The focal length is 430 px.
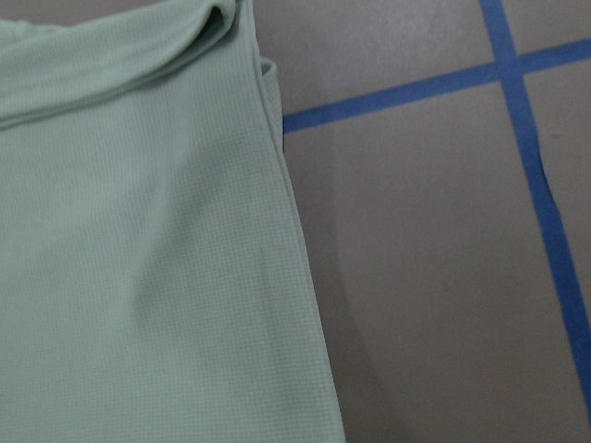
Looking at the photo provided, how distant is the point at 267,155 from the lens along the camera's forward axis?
0.216m

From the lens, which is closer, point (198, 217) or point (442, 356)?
point (442, 356)

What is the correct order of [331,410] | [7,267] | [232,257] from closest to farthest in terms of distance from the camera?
[331,410], [232,257], [7,267]

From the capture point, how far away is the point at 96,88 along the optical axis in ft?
0.806

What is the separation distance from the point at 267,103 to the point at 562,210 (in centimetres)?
14.8

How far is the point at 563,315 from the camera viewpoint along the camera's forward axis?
0.613 feet

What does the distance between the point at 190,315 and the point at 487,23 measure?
0.207m

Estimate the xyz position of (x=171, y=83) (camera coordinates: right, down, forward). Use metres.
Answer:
(-0.068, -0.075, 0.233)

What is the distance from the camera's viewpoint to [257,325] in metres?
0.208

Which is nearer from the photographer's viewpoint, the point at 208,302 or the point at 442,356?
the point at 442,356

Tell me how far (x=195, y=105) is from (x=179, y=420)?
0.161 meters

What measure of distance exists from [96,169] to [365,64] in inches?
6.12

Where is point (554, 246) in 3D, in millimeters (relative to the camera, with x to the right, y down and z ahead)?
(115, 12, 191)

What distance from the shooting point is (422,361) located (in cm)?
19.7

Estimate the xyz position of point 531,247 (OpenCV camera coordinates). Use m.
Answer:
(0.106, 0.013, 0.193)

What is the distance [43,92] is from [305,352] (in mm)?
215

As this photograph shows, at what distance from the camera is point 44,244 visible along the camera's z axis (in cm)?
23.8

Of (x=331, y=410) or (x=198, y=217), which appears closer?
(x=331, y=410)

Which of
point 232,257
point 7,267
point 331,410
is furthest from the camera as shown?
point 7,267

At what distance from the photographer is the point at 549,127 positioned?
0.197 metres

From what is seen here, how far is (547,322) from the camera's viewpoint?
18.8 cm

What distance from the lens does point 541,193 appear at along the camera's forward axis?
0.195 m

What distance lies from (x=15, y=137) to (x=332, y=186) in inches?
7.62
